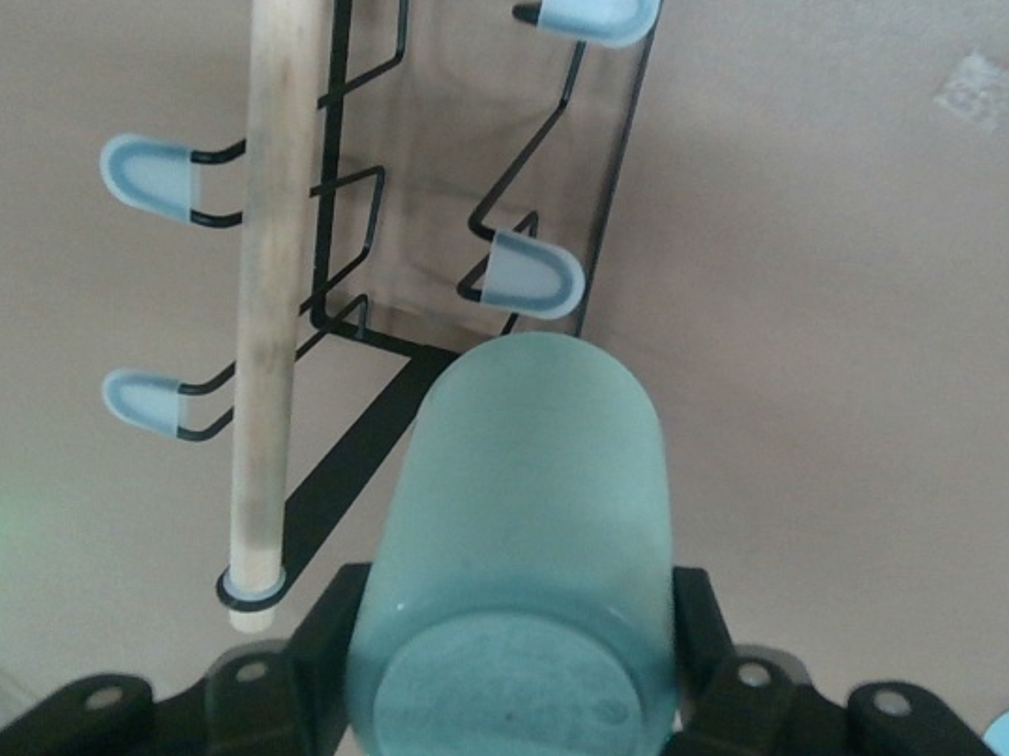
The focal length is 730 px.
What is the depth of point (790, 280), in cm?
32.3
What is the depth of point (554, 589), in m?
0.12
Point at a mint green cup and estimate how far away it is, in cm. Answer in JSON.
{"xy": [511, 653], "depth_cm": 12.0}
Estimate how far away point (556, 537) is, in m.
0.13
